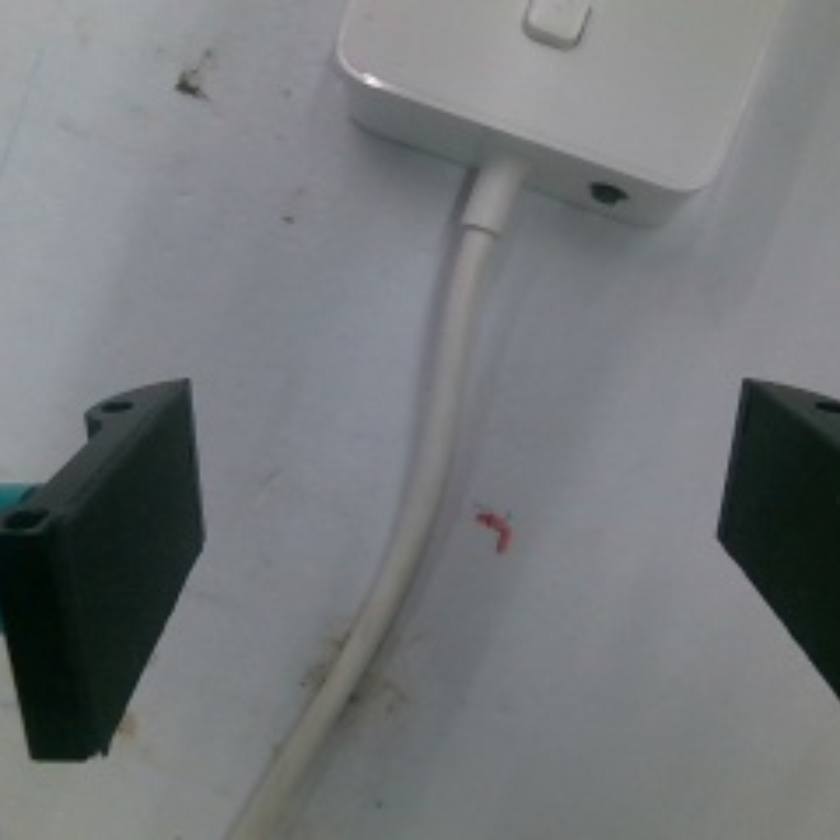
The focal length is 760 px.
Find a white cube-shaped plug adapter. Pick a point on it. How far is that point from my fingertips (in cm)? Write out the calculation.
Where the fingertips would meet: pixel (460, 470), depth ≈ 11.4 cm
White cube-shaped plug adapter: pixel (600, 85), depth ≈ 15.8 cm
Forward = object depth - fingertip depth = 15.8 - 11.4 = 4.4 cm
Right of the fingertips ≈ 3.3 cm
Down from the fingertips ≈ -7.7 cm
Total distance = √(forward² + right² + down²) = √(4.4² + 3.3² + (-7.7)²) = 9.5 cm
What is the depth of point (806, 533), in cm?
9.2
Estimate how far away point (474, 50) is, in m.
0.159
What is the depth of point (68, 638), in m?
0.072
